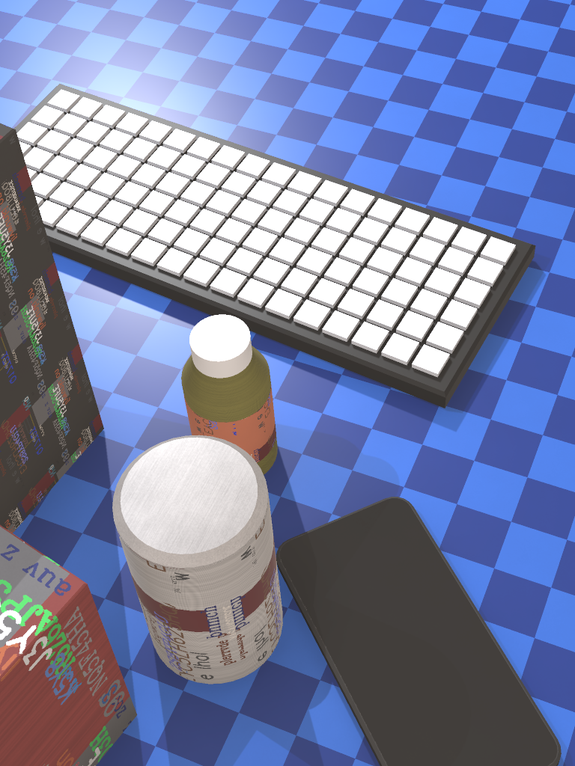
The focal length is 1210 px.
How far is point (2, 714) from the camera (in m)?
0.47
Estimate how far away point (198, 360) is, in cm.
59.0
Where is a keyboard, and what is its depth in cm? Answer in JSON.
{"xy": [269, 242], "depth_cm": 74.3}
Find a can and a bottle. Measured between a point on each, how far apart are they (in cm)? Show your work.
Can: at (201, 556), depth ≈ 49.2 cm
Bottle: at (230, 388), depth ≈ 59.8 cm
Gap in the image plane ≈ 6.8 cm
Depth gap = 59.8 - 49.2 = 10.6 cm
Total distance = sqrt(gap in the image plane^2 + depth gap^2) = sqrt(6.8^2 + 10.6^2) = 12.6 cm
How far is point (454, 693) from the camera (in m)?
0.57
